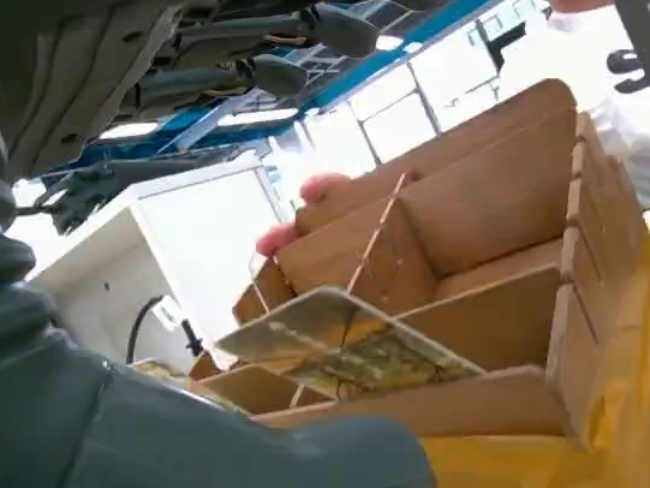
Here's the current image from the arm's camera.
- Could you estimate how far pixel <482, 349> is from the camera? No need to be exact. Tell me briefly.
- Pixel <482, 349> appears at a camera distance of 18 centimeters.
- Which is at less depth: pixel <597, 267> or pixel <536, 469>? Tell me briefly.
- Between pixel <597, 267> and pixel <536, 469>, the one that comes first in depth is pixel <536, 469>.
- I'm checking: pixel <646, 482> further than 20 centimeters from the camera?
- no
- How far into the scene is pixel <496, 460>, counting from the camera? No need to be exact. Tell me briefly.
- The estimated depth of pixel <496, 460> from the camera is 14 centimeters.
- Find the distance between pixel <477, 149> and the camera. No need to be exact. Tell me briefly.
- In camera coordinates, pixel <477, 149> has a depth of 26 centimeters.
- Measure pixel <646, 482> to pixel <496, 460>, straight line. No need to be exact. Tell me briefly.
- The direct distance between pixel <646, 482> and pixel <496, 460> works out to 4 centimeters.
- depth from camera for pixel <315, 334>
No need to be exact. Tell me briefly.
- In camera coordinates, pixel <315, 334> has a depth of 13 centimeters.
